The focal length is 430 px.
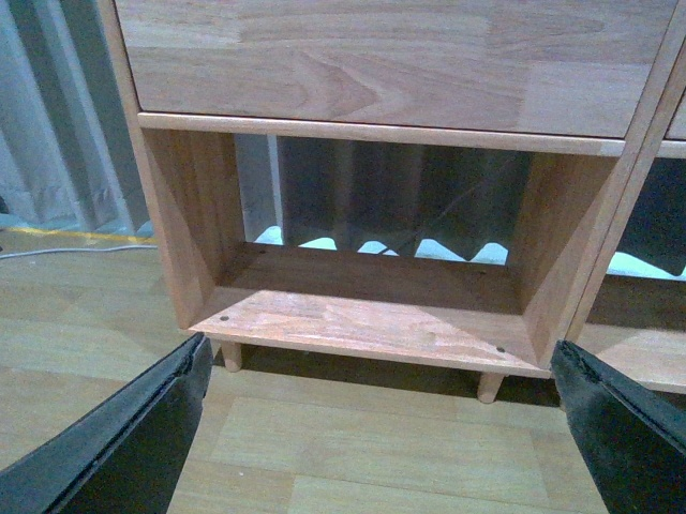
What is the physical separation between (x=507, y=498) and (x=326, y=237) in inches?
23.55

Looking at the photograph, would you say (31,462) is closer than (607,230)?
Yes

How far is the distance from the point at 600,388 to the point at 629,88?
0.449m

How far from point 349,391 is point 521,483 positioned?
31.9cm

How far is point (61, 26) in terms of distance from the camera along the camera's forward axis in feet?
2.788

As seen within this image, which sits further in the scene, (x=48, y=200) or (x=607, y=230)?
(x=48, y=200)

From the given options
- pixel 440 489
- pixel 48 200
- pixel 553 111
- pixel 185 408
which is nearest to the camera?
pixel 185 408

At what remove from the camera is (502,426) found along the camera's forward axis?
732 mm

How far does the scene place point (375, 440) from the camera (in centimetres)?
70.7

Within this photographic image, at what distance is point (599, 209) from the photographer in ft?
1.587

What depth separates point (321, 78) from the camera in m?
0.451

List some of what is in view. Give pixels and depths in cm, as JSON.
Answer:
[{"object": "floor", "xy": [354, 449], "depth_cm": 69.2}]

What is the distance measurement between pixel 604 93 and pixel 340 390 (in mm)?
624

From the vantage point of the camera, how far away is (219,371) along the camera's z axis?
838mm

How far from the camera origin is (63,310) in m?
1.035

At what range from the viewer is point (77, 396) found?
79.7cm

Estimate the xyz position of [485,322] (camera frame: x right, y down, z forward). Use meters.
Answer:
(0.241, 0.101, 0.723)

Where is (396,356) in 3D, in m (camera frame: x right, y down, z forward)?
(0.083, 0.144, 0.665)
